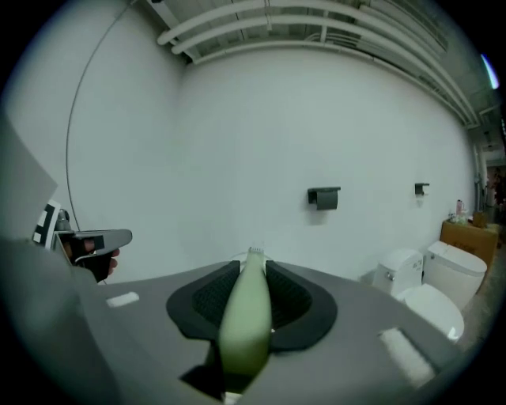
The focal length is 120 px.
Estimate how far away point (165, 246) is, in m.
0.729
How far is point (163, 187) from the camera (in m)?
0.758
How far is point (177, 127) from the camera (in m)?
0.817
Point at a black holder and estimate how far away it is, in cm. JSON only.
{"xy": [324, 196], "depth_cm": 58.1}
